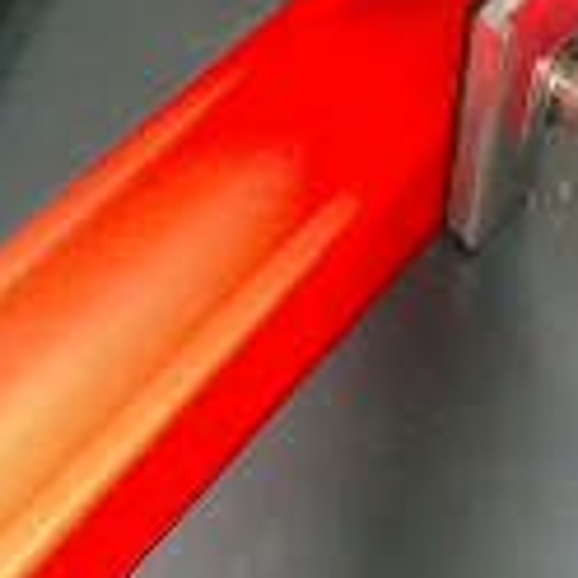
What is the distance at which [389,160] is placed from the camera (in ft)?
0.462

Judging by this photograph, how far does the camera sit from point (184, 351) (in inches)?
5.08

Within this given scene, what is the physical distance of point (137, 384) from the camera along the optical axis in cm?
12.7

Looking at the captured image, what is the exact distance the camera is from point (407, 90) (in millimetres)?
149

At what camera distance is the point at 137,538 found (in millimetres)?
121

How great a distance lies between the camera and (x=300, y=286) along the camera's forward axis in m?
0.133

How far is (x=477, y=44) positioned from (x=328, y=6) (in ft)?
0.132

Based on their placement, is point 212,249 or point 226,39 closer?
point 212,249

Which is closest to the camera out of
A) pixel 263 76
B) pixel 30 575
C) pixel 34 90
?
pixel 30 575

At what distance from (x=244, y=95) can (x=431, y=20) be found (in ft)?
0.151

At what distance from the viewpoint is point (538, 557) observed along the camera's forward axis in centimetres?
11.2

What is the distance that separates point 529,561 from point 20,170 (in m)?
0.114

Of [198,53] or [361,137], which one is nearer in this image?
[361,137]

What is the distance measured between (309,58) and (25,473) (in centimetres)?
7.7

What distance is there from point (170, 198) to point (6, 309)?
0.099 ft

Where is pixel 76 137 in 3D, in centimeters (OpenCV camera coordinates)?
(-4.4, -2.4, 15.7)

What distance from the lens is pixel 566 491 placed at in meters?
0.116

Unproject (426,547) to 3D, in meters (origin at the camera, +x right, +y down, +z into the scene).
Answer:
(0.022, 0.031, 0.115)

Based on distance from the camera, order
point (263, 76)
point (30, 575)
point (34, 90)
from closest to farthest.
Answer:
point (30, 575) < point (263, 76) < point (34, 90)

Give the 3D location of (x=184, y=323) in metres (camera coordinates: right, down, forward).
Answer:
(-0.018, 0.004, 0.130)

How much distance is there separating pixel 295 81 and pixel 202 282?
36 millimetres

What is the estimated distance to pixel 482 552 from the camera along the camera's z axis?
113mm
